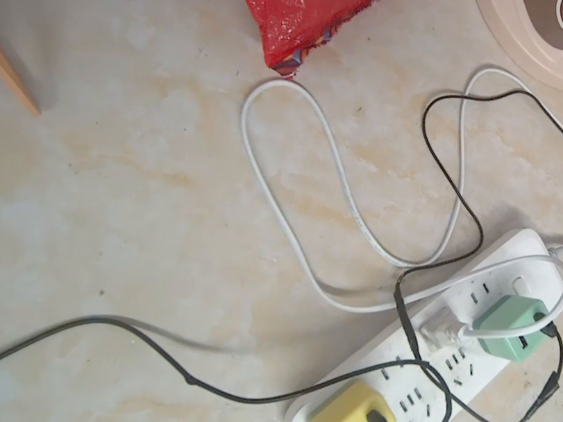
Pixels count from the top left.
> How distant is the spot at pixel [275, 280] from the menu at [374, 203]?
Menu not found
> Estimate how far from the lens the spot at pixel [75, 144] is.
Approximately 326mm
> The spot at pixel [400, 378] to the spot at pixel [72, 186], how far?
Approximately 230mm
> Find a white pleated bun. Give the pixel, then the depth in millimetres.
Not in view
> Would you say the power strip at [416, 376] sits under 570mm away from the camera? True or false?
True
